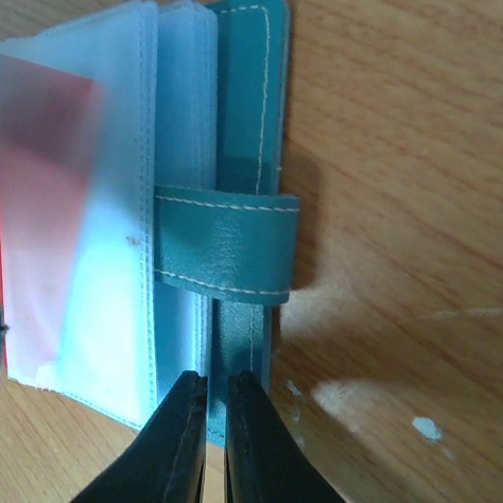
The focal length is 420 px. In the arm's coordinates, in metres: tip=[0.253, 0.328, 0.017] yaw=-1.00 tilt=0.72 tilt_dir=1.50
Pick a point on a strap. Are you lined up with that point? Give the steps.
Strap: at (224, 245)
Where the gripper would land if lowered vertically: (222, 387)
Offset right in the image: about 0.007 m
Offset up in the image: about 0.033 m
Image right, in the arm's axes = (cos(yaw), sin(yaw)) = (cos(-1.00), sin(-1.00)) = (0.540, -0.841)
Image up, in the arm's axes = (-sin(yaw), cos(yaw)) = (0.841, 0.540)
Move = offset right * image right + offset up * image up = 0.007 * (0.540, -0.841) + 0.033 * (0.841, 0.540) = (0.032, 0.012) m
Target = tip + move = (0.253, 0.328) + (0.032, 0.012) = (0.285, 0.340) m
Length of the move = sqrt(0.032^2 + 0.012^2) = 0.034 m
Lined up (within 0.02 m)? 0.034 >= 0.02, so no
